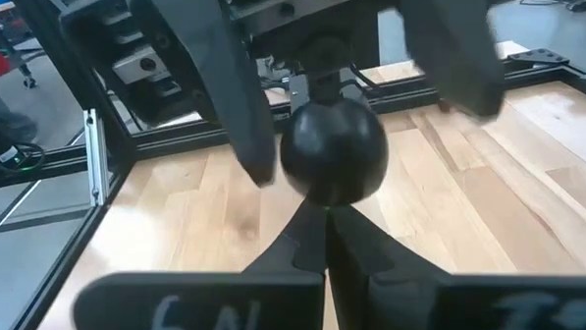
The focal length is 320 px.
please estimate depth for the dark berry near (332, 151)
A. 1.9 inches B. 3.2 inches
B
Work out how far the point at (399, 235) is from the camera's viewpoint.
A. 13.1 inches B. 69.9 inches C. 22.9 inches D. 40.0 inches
A
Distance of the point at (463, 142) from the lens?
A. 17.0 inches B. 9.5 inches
A
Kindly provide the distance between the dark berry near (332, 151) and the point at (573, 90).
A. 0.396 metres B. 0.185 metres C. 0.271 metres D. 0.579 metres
D
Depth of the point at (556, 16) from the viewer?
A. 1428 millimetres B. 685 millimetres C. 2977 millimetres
C
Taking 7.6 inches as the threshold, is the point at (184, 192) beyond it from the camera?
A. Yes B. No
A
